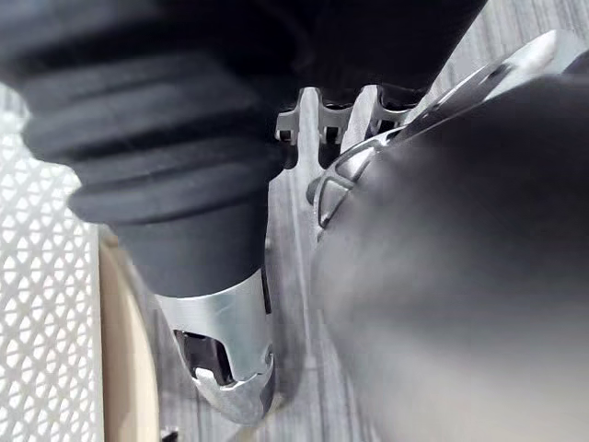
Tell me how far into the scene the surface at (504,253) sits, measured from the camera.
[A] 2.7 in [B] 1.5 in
A
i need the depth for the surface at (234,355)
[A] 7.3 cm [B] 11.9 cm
A
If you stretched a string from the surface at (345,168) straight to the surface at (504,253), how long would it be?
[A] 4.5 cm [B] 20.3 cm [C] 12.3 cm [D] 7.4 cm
D
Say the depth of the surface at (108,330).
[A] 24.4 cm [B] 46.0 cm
A
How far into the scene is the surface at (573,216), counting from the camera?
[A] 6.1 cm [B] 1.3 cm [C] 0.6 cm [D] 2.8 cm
A
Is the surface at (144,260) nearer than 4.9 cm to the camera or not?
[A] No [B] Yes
A
